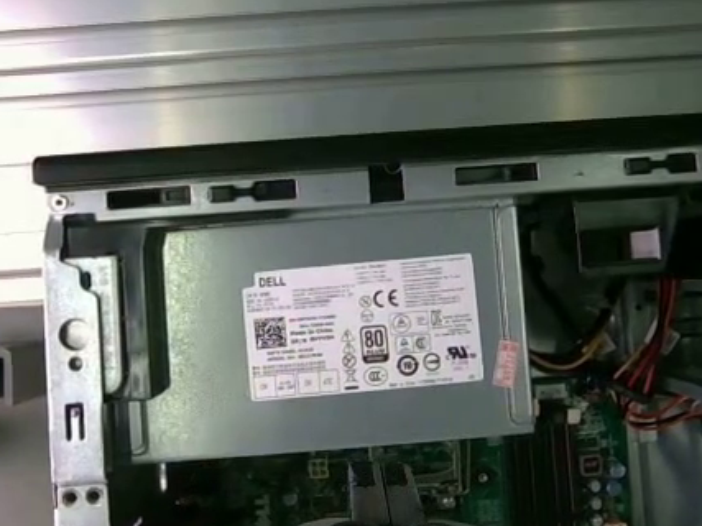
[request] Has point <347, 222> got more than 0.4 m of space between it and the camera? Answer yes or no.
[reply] no
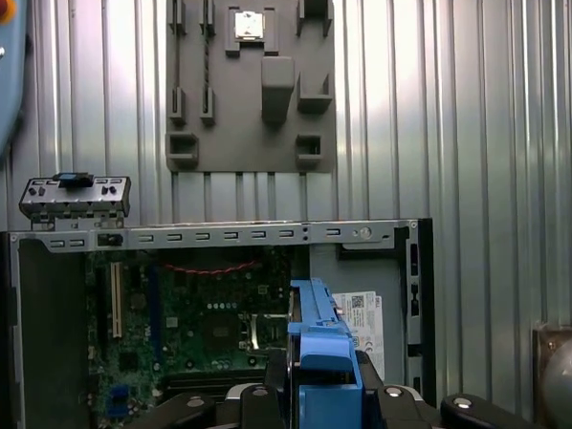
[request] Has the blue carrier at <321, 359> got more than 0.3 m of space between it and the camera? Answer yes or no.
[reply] no
